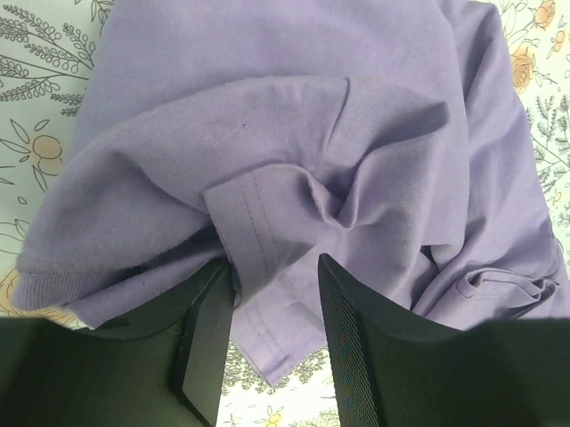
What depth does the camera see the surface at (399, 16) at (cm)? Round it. 16 centimeters
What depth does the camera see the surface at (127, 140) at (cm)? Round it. 11 centimeters
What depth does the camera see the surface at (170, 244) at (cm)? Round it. 13 centimeters
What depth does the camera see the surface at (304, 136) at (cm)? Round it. 14 centimeters
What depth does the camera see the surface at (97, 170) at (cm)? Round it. 11 centimeters
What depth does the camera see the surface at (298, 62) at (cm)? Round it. 15 centimeters
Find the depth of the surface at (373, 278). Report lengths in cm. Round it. 18 centimeters
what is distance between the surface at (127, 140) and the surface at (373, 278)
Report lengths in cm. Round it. 13 centimeters
